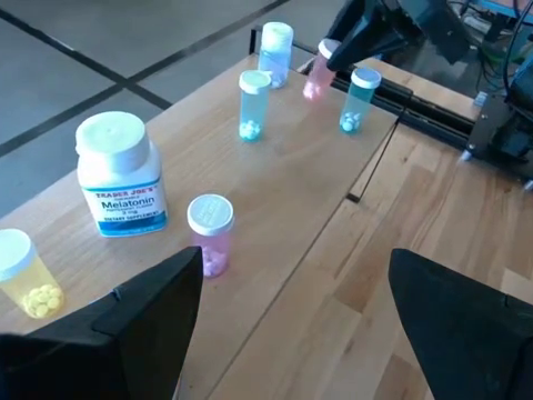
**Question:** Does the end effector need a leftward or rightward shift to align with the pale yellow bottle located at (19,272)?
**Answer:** left

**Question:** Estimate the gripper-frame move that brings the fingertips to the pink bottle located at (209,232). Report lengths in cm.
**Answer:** left 4.6cm; down 3.1cm; forward 9.1cm

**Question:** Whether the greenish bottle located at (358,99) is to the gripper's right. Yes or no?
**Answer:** yes

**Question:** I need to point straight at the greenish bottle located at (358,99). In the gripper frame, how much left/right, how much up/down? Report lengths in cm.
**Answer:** right 7.1cm; up 3.1cm

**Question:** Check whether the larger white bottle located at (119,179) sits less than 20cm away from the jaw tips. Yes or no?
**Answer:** yes

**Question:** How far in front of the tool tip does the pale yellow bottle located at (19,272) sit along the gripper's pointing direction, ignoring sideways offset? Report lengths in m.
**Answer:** 0.060m

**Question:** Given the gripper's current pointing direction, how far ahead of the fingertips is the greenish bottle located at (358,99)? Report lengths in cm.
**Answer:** 25.8cm

